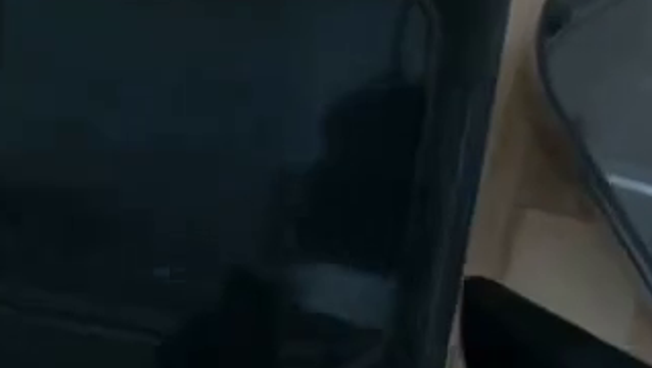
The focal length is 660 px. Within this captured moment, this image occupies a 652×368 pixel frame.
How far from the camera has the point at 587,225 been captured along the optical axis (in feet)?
0.698

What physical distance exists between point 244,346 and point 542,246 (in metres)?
0.159

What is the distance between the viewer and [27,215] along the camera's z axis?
22.8cm

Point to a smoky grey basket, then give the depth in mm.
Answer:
[174,88], 221 mm

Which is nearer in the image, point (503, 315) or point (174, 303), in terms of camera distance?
point (503, 315)

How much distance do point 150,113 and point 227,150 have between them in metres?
0.029

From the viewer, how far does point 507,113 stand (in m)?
0.214

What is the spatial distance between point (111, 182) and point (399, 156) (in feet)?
0.323

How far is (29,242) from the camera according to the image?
226 millimetres

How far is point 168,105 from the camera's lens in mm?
222

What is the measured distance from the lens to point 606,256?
21.2cm

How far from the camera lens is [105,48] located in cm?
22.1

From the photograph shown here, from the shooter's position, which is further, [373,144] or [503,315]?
[373,144]

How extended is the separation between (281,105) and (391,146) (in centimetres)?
3.8

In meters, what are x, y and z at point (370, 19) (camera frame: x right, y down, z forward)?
(0.014, -0.051, 0.206)

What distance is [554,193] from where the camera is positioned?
213 mm

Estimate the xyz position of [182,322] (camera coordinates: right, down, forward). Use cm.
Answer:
(-4.8, 4.6, 22.2)
